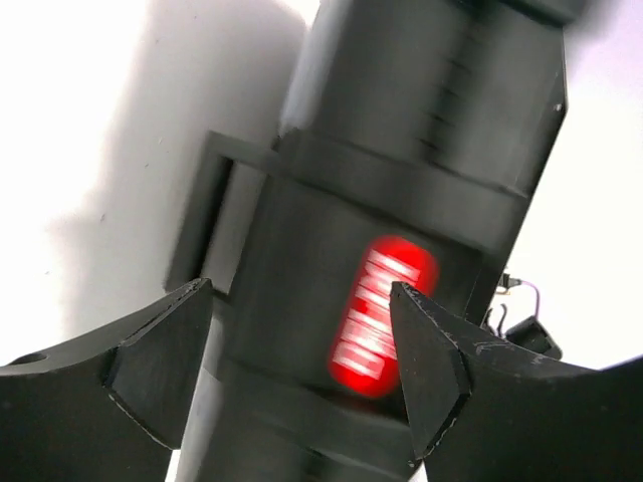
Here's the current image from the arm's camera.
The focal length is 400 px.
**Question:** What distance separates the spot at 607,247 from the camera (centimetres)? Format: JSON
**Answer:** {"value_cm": 73.6}

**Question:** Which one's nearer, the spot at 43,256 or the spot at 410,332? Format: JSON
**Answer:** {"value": "spot at 410,332"}

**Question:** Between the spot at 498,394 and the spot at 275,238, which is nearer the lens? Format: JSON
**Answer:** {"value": "spot at 498,394"}

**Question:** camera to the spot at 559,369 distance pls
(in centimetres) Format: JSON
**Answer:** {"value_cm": 6.8}

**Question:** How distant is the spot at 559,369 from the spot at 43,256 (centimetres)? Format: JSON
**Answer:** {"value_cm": 30.4}

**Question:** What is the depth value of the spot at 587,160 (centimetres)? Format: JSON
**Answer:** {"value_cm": 59.0}

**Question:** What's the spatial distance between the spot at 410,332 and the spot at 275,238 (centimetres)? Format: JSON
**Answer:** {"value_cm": 9.1}

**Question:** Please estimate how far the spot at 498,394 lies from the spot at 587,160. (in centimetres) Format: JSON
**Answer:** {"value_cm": 67.2}

